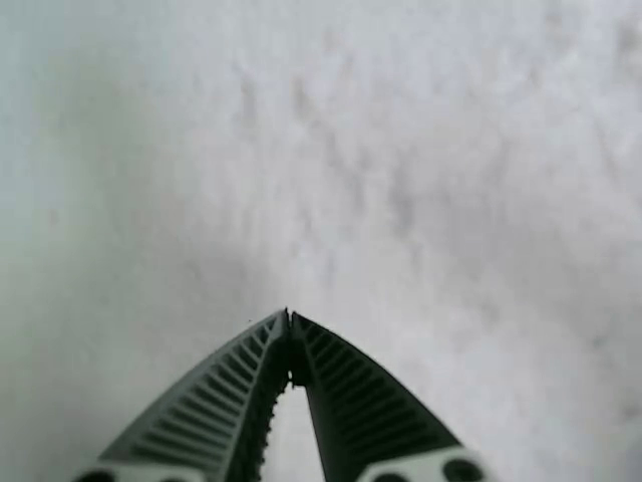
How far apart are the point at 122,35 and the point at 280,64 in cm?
7.0

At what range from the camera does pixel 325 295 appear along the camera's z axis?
0.168 meters

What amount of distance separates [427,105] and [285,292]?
0.284 feet

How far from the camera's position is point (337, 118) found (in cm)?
17.1

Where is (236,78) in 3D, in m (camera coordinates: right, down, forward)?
(-0.034, -0.064, 0.179)

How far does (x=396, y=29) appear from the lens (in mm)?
169

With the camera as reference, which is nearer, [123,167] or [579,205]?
[579,205]

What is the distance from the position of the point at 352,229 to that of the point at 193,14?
109mm

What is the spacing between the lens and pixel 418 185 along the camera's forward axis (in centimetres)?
16.5

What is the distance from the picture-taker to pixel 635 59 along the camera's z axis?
0.154m

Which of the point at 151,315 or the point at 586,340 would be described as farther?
the point at 151,315

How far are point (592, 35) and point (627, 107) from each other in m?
0.028

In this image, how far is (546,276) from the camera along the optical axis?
156 millimetres

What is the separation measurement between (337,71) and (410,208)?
59mm

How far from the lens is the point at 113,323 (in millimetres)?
182

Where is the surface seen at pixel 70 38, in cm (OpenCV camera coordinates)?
(-10.7, -8.6, 19.3)

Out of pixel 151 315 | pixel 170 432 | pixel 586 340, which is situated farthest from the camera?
pixel 151 315

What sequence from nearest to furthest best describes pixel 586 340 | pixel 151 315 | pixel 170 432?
pixel 170 432
pixel 586 340
pixel 151 315

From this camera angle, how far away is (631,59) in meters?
0.155

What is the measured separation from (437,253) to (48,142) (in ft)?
0.545

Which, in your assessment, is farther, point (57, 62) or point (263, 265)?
point (57, 62)

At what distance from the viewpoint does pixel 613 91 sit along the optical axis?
0.509 feet

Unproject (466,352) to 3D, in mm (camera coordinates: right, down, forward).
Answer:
(50, 39, 159)
